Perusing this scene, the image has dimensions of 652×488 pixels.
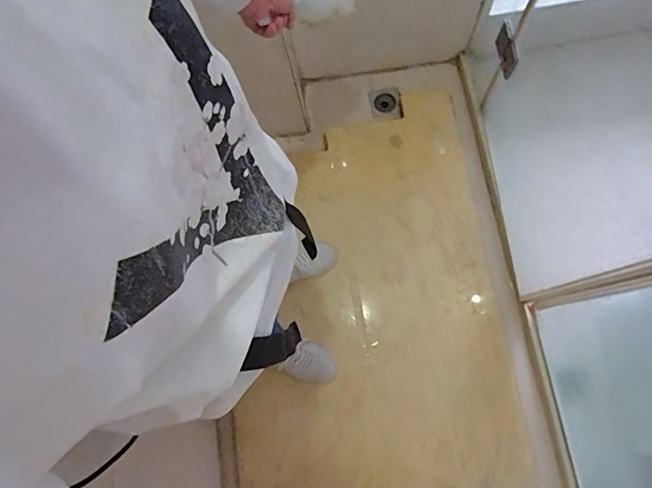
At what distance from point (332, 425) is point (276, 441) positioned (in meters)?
0.148

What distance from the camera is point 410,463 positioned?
116.4 centimetres

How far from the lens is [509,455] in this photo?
3.776ft

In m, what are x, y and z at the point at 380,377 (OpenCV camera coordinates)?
(0.147, 0.356, 1.233)

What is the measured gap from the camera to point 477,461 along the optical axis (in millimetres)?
1150

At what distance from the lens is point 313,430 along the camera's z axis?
47.26 inches

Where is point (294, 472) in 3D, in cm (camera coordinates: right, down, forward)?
(-7.6, 57.9, 118.4)

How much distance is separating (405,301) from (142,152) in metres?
1.114

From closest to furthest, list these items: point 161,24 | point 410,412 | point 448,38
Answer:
1. point 161,24
2. point 410,412
3. point 448,38

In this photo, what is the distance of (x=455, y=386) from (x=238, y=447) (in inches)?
22.84

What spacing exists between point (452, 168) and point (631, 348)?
656mm

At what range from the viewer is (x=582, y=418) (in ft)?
3.740

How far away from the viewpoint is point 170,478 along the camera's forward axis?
1.117m

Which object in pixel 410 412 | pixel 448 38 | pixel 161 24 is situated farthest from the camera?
pixel 448 38

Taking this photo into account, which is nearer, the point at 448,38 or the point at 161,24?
the point at 161,24

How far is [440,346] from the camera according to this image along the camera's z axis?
1.237 meters

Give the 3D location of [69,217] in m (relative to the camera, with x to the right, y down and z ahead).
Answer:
(-0.100, -0.010, 0.183)

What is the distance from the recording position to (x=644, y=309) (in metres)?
1.045

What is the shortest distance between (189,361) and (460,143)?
1.216 metres

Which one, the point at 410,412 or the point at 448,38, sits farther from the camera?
the point at 448,38

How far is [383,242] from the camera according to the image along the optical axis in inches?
51.48

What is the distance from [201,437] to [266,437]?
0.535ft

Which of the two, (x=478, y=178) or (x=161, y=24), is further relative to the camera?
(x=478, y=178)
